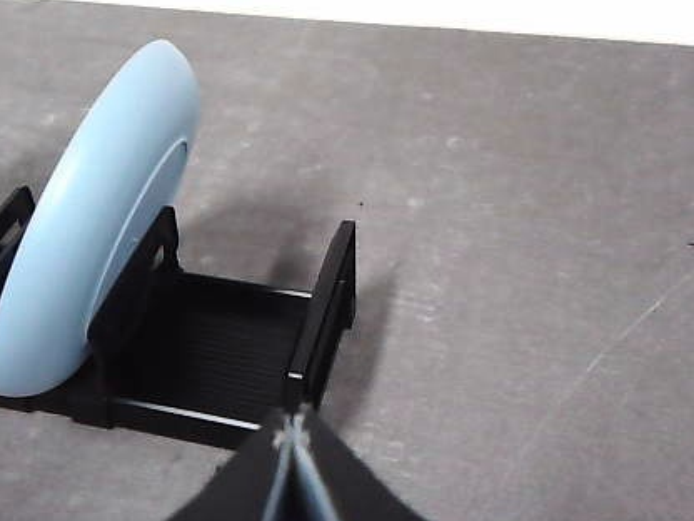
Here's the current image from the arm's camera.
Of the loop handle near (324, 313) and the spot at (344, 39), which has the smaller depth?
Going with the loop handle near (324, 313).

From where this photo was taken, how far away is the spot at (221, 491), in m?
0.095 m, roughly.

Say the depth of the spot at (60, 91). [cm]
Its depth is about 68.3 cm.

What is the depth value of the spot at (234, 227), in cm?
Estimated at 54.4 cm.

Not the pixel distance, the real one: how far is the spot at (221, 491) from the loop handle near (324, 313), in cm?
Roughly 27.9 cm in a straight line.

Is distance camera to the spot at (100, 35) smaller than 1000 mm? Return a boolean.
true

